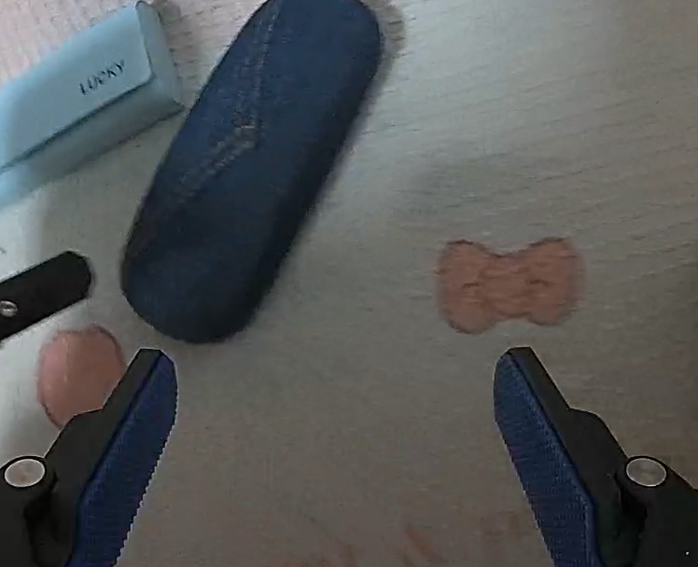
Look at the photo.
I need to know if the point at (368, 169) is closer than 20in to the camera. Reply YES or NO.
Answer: YES
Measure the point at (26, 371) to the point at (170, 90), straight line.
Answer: 15.1cm
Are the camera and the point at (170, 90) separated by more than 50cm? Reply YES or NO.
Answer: NO
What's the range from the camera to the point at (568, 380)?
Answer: 20.3cm
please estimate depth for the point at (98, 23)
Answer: 24.2cm
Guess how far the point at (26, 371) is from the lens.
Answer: 24.2cm
